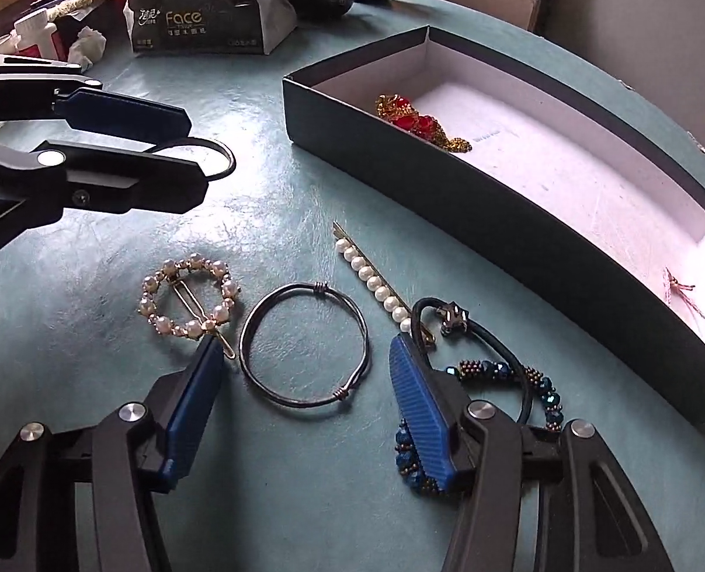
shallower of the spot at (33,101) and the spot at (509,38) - The spot at (33,101).
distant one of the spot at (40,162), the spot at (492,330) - The spot at (492,330).
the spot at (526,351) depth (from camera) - 136 mm.
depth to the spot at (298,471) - 106 mm.
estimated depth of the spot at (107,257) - 140 mm.
